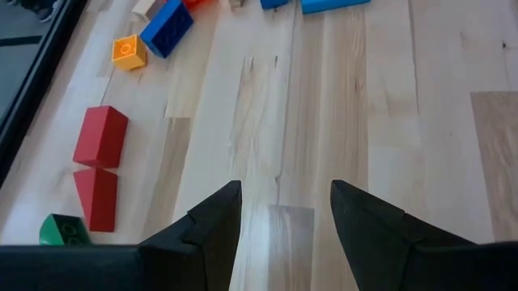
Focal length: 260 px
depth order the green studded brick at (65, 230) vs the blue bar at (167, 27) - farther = blue bar
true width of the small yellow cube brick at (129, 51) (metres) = 0.041
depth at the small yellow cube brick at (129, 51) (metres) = 0.313
